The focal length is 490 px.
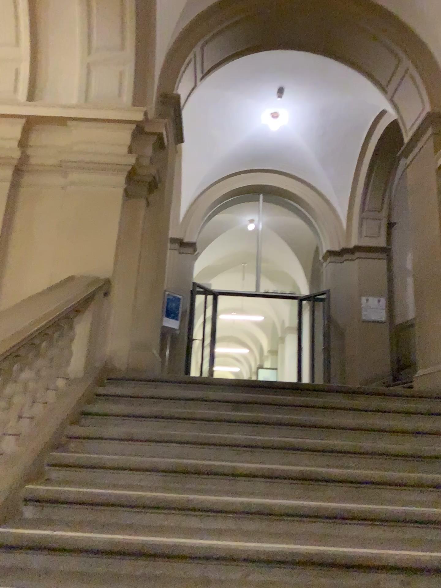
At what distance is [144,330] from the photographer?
4.88 metres

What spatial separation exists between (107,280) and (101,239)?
0.41 meters

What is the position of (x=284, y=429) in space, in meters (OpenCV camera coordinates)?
(0.46, 0.99, 3.52)

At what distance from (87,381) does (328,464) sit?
2.03 m

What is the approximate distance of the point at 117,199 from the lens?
466 centimetres

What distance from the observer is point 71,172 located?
4.72m

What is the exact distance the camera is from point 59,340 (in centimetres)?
354

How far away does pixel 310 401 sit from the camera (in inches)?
156

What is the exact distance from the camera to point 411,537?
97.2 inches

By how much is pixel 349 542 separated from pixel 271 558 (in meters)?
0.40

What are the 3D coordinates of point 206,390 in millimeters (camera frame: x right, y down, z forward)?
(-124, 826, 4117)

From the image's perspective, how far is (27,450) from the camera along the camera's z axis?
2.87 metres

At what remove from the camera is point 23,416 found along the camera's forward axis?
2898 mm

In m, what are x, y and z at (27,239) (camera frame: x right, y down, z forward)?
(-1.85, -0.51, 4.67)

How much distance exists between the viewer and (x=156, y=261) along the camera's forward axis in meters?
5.00
